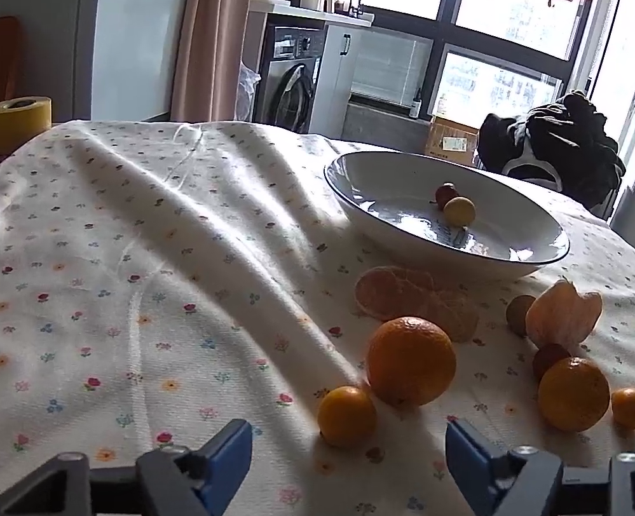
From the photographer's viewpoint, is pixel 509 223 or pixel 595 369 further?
pixel 509 223

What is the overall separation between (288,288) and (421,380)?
0.115 m

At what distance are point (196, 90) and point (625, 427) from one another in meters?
1.281

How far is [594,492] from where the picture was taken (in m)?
0.074

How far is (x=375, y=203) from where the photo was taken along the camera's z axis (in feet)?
1.340

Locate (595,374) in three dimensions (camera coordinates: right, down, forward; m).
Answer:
(0.139, 0.056, 0.203)

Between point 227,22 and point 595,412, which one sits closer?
point 595,412

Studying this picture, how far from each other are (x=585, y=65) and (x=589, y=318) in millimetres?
2624

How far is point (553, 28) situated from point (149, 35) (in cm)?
235.0

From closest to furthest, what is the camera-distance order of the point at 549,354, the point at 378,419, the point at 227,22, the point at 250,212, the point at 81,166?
1. the point at 378,419
2. the point at 549,354
3. the point at 250,212
4. the point at 81,166
5. the point at 227,22

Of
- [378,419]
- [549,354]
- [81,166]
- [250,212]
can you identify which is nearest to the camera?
[378,419]

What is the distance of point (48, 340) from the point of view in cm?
20.9

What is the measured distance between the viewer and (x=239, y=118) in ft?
5.250

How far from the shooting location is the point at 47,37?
2.815 ft

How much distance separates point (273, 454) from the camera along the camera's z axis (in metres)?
0.179

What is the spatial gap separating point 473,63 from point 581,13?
76.1 centimetres

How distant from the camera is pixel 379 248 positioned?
1.096ft

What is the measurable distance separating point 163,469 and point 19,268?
23.7 centimetres

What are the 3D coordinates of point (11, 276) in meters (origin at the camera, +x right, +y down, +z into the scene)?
(-0.190, 0.005, 0.249)

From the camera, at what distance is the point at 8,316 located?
217 mm

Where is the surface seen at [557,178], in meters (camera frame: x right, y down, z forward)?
(0.663, -0.238, 1.194)

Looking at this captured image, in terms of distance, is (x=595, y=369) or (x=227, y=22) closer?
(x=595, y=369)

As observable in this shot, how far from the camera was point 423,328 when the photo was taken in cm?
20.2
